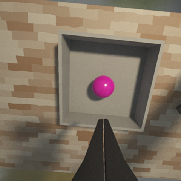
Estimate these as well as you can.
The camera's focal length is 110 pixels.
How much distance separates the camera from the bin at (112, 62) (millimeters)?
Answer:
~274 mm
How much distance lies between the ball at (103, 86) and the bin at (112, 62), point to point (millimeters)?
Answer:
~80 mm
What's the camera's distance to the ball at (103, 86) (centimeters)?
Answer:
~24 cm
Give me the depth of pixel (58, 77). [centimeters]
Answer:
~30 cm
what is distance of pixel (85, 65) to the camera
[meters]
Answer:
~0.28 m
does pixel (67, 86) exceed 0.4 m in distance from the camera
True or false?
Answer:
false
